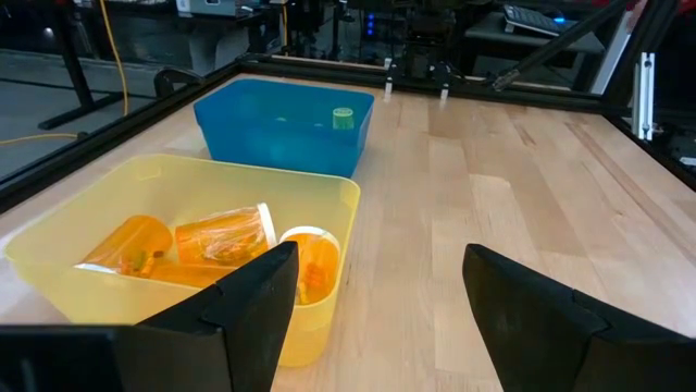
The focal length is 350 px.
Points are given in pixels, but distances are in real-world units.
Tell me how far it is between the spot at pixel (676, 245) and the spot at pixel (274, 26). around 285.4 centimeters
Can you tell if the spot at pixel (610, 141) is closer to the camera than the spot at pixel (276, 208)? no
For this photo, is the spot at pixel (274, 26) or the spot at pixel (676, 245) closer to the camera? the spot at pixel (676, 245)
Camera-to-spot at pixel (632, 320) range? around 6.2 centimeters
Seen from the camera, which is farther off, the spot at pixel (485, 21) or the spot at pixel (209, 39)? the spot at pixel (209, 39)
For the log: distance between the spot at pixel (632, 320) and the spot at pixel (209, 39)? around 340.8 centimeters
